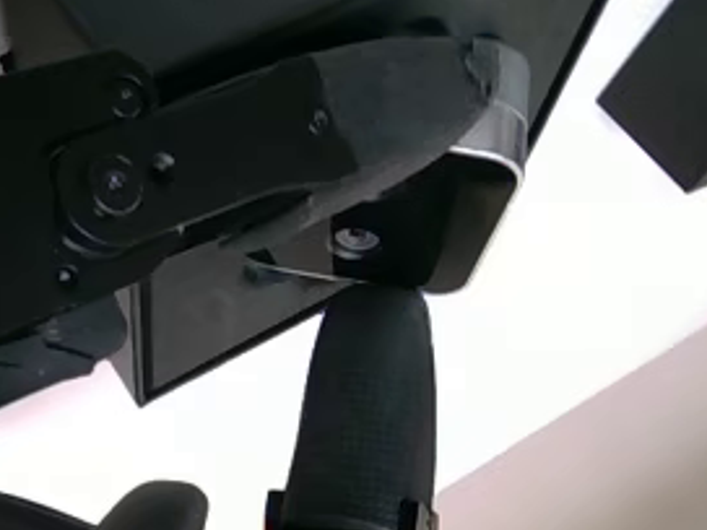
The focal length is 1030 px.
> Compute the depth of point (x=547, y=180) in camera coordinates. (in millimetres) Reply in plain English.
From the viewpoint of this photo, point (x=547, y=180) is 349 millimetres away.
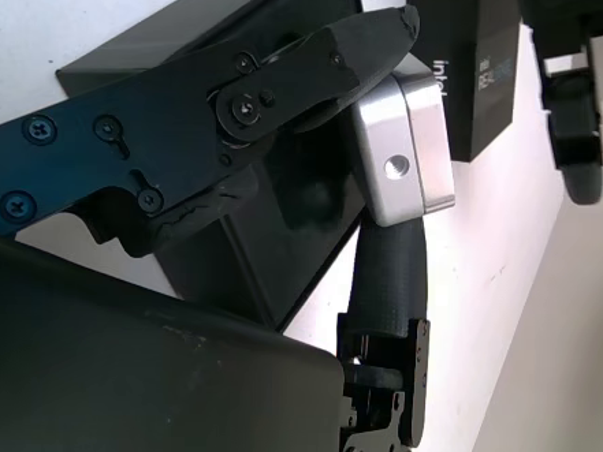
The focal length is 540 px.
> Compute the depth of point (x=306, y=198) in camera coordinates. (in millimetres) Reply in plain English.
From the viewpoint of this photo, point (x=306, y=198) is 153 millimetres away.
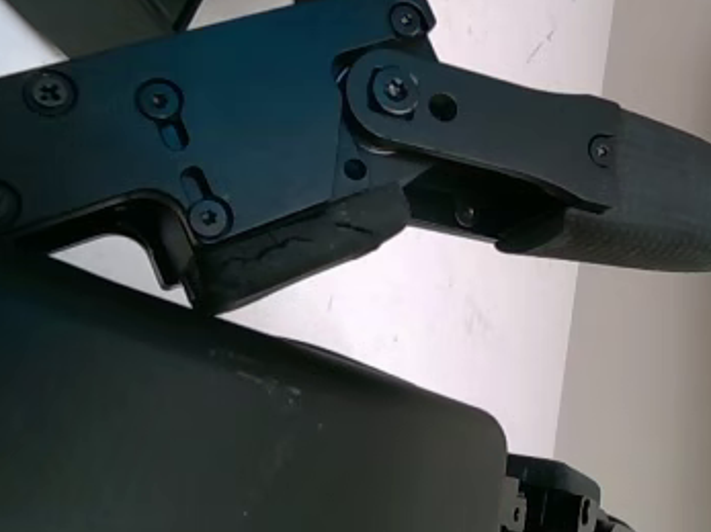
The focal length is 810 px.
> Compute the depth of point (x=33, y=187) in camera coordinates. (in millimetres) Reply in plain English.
From the viewpoint of this photo, point (x=33, y=187) is 74 millimetres away.
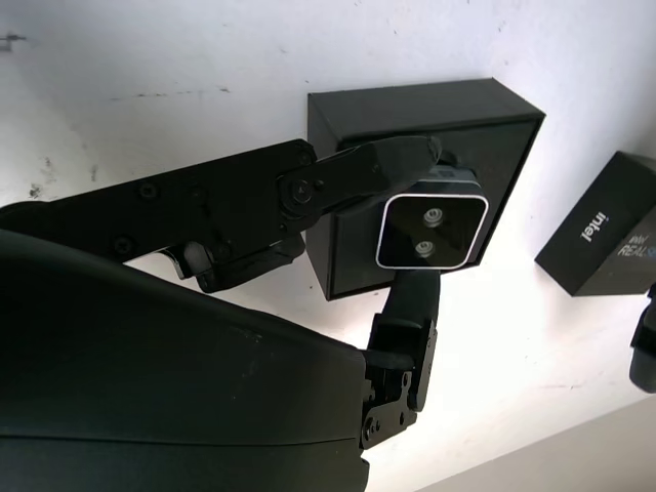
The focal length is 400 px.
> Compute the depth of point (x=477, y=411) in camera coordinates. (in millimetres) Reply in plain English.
From the viewpoint of this photo, point (x=477, y=411) is 399 millimetres away.
